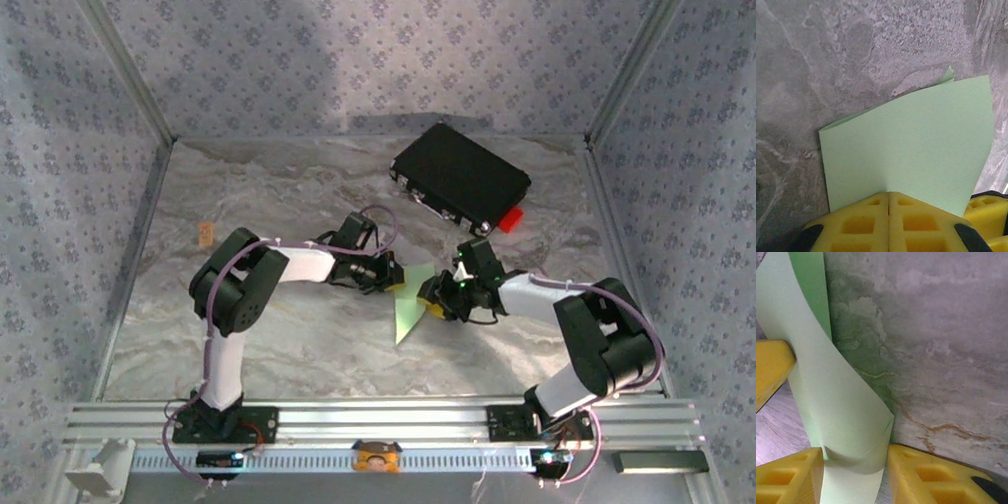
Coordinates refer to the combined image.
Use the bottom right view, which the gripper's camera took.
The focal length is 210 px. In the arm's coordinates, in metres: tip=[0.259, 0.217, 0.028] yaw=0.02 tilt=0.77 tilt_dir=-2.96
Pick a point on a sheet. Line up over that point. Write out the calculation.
Sheet: pixel (836, 409)
Spot straight below the gripper: (863, 448)
Offset right in the picture ≈ -0.017 m
Offset up in the picture ≈ 0.015 m
Picture right, in the arm's axes = (cos(yaw), sin(yaw)) = (cos(0.02), sin(0.02)) = (1.000, 0.020)
Picture up, in the arm's axes = (-sin(yaw), cos(yaw)) = (-0.020, 1.000)
Move = offset right · picture right + offset up · picture up = -0.017 · (1.000, 0.020) + 0.015 · (-0.020, 1.000) = (-0.017, 0.015) m
New position = tip + move = (0.259, 0.217) + (-0.017, 0.015) = (0.242, 0.232) m
Distance to move = √((-0.017)² + 0.015²) = 0.023 m
Lined up already (within 0.02 m)? 0.023 ≥ 0.02, so no
